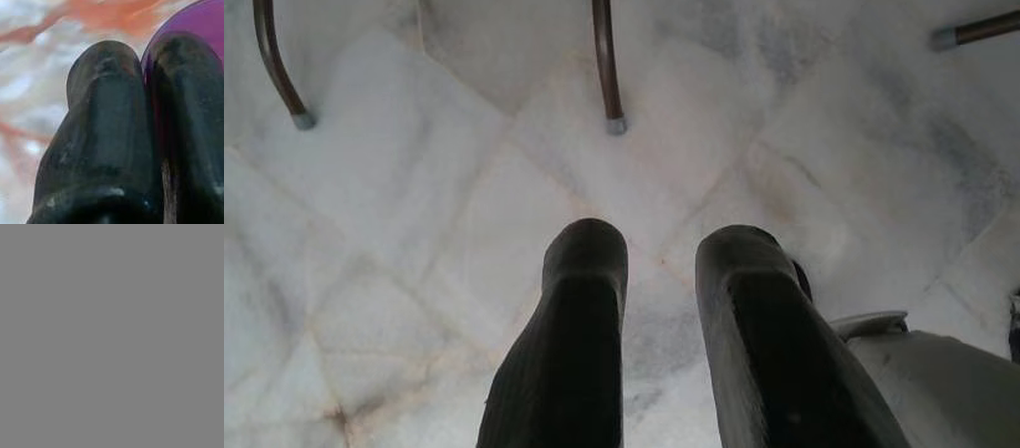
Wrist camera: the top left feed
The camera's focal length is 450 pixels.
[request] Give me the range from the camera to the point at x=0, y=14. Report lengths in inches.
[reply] Estimated at 10.9 inches.
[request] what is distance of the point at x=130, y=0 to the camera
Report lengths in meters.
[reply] Looks like 0.310 meters.
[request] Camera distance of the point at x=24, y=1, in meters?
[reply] 0.293 meters from the camera.
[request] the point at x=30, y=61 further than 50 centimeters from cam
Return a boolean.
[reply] false
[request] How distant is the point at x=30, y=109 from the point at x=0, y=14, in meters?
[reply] Around 0.088 meters, point to point.
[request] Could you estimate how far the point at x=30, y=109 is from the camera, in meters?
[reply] 0.221 meters.
